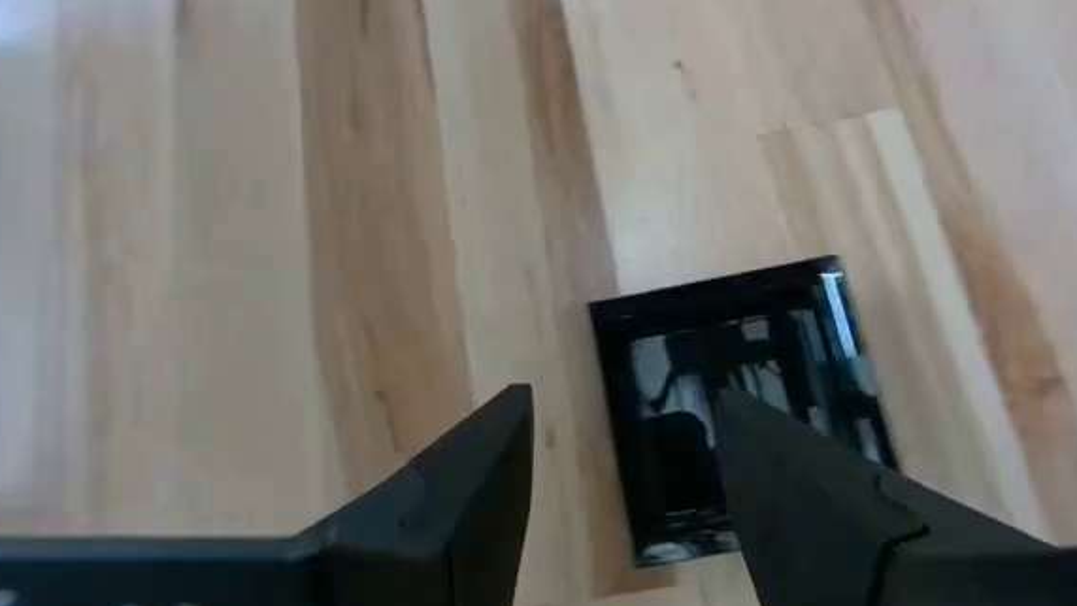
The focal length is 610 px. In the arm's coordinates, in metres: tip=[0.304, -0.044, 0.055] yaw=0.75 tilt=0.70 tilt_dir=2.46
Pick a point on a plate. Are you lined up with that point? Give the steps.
Plate: pixel (678, 429)
Going straight down, the gripper lands at: (642, 448)
Offset right in the image ≈ 0.008 m
Offset up in the image ≈ 0.005 m
Image right, in the arm's axes = (cos(yaw), sin(yaw)) = (cos(0.75), sin(0.75)) = (0.732, 0.682)
Image up, in the arm's axes = (-sin(yaw), cos(yaw)) = (-0.682, 0.732)
Move = offset right · image right + offset up · image up = 0.008 · (0.732, 0.682) + 0.005 · (-0.682, 0.732) = (0.002, 0.009) m
Goal = tip + move = (0.304, -0.044) + (0.002, 0.009) = (0.306, -0.035) m
Length of the move = √(0.002² + 0.009²) = 0.009 m
Lined up (within 0.02 m)? 0.009 < 0.02, so yes
